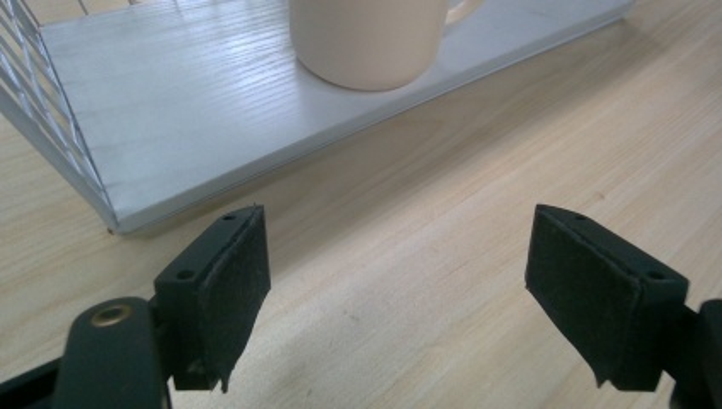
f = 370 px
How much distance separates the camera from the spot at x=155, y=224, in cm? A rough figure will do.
16
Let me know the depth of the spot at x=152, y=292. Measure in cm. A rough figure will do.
15
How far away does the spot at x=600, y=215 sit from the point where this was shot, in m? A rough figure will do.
0.19
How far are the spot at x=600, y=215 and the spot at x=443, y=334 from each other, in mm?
110
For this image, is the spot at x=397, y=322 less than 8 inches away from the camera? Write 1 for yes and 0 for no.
1
